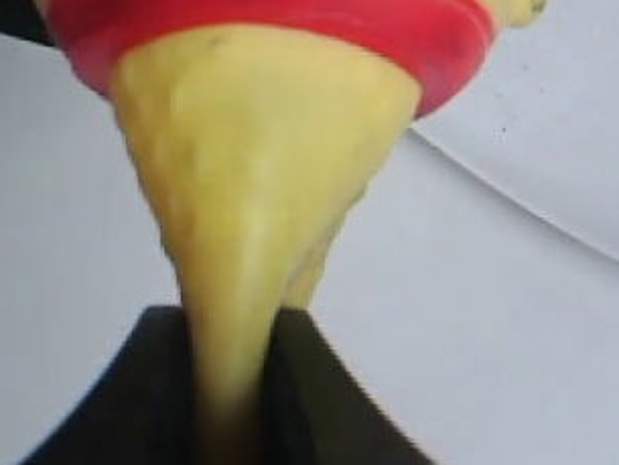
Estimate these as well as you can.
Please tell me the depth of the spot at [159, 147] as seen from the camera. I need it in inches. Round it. approximately 4 in
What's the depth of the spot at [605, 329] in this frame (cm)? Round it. approximately 33 cm
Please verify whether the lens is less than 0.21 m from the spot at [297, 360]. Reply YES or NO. YES
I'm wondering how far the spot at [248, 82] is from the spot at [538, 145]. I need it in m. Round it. approximately 0.26 m
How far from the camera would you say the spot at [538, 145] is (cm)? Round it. approximately 34 cm
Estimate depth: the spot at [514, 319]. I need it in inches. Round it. approximately 13 in
